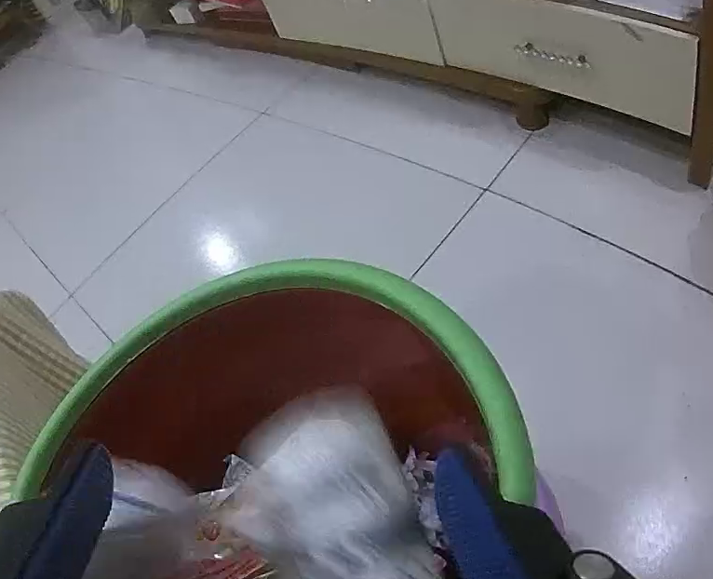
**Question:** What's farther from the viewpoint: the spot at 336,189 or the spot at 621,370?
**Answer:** the spot at 336,189

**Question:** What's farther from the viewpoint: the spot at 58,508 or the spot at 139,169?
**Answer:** the spot at 139,169

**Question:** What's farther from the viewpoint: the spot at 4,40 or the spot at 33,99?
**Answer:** the spot at 4,40

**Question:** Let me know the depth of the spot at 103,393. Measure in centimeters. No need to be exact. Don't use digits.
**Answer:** twenty-nine centimetres

